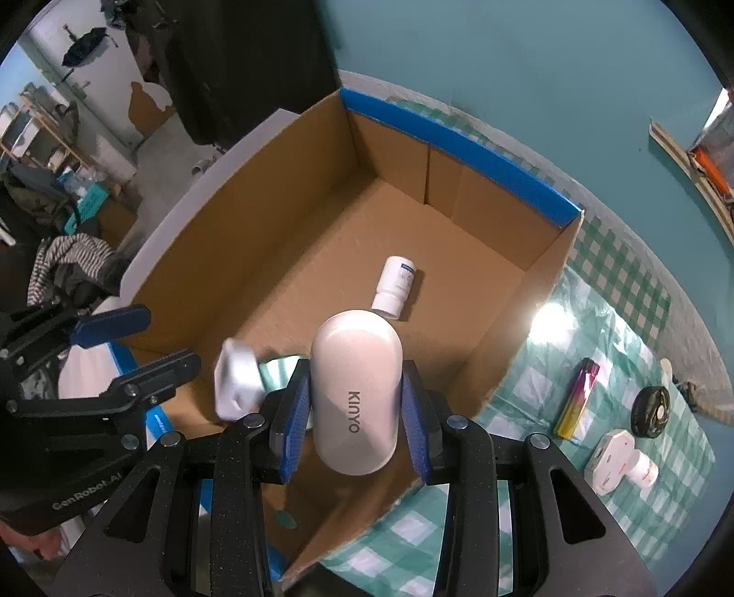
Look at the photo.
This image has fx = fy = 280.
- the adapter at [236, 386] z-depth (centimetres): 18.6
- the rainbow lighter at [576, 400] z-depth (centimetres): 18.7
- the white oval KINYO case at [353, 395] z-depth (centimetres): 10.1
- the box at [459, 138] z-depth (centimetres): 16.8
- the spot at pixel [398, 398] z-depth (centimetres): 10.5
